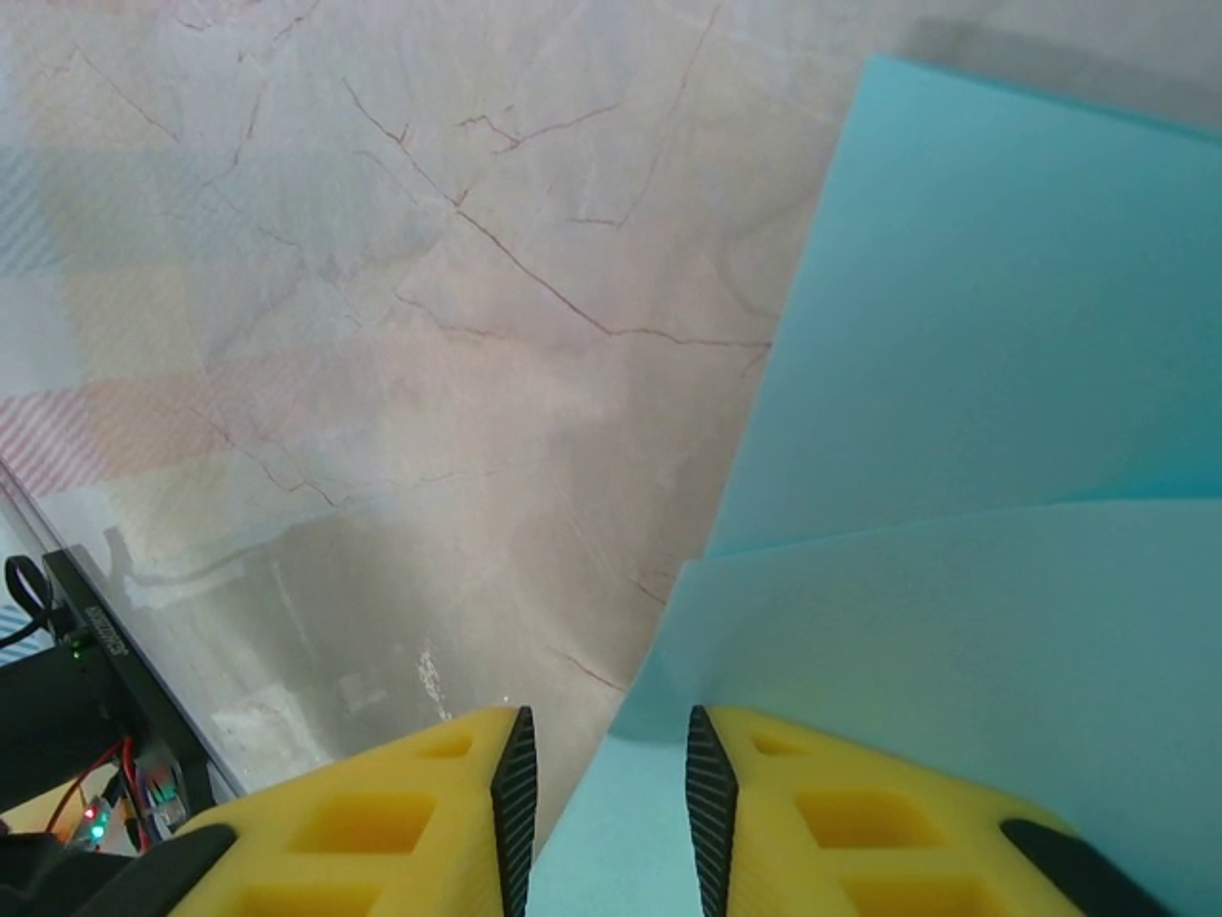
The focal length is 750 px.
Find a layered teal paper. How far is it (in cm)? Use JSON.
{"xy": [999, 348], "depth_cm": 5.8}
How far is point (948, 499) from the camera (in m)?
0.06
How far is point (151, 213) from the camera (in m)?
0.18
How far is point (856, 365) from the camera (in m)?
0.07
